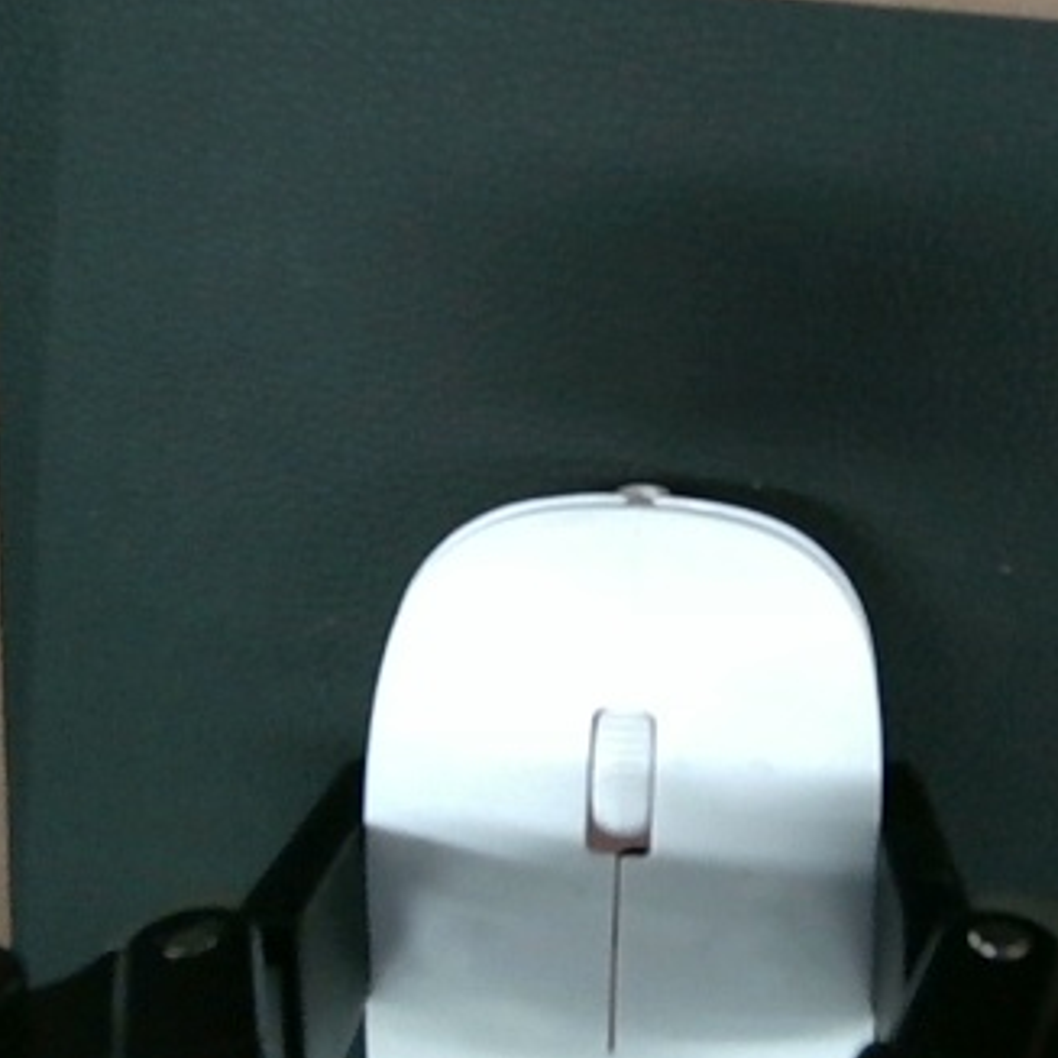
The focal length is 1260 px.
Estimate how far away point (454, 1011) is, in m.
0.135
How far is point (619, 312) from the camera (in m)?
0.151
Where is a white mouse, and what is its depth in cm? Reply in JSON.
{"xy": [626, 745], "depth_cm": 13.1}
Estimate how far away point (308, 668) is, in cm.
16.1
